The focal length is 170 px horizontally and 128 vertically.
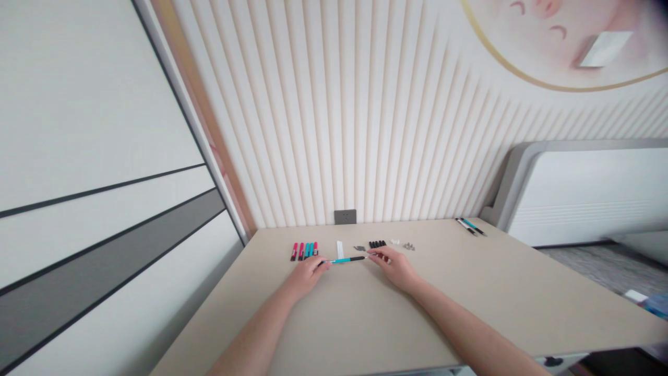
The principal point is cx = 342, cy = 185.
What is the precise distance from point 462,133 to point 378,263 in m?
0.590

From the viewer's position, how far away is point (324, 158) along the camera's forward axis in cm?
54.8

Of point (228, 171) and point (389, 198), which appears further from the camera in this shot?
point (389, 198)

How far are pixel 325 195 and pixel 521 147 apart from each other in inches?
29.20

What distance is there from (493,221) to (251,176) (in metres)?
0.975

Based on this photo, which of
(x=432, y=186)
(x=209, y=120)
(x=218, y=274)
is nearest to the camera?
(x=209, y=120)

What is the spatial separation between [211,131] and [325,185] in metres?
0.393

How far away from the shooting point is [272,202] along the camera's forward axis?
0.614 metres

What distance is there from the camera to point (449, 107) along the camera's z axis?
500 mm

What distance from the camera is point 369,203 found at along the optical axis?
0.652 m

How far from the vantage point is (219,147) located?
0.496 m

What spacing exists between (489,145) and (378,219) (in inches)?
21.19

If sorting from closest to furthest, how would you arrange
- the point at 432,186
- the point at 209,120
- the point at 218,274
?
1. the point at 209,120
2. the point at 218,274
3. the point at 432,186

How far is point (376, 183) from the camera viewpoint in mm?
613

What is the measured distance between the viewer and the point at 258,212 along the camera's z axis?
0.634m

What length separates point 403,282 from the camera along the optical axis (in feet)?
1.185

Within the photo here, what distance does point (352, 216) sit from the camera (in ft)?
2.194

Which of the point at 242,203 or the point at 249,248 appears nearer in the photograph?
the point at 249,248

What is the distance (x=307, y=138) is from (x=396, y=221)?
1.840 feet

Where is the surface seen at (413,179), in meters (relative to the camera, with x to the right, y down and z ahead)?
(0.265, -0.029, 0.621)

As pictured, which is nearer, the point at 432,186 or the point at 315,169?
the point at 315,169

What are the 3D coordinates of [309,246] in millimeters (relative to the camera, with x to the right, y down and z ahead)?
(-109, 271, 548)

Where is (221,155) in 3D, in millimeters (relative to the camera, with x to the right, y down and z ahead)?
(-372, -120, 510)
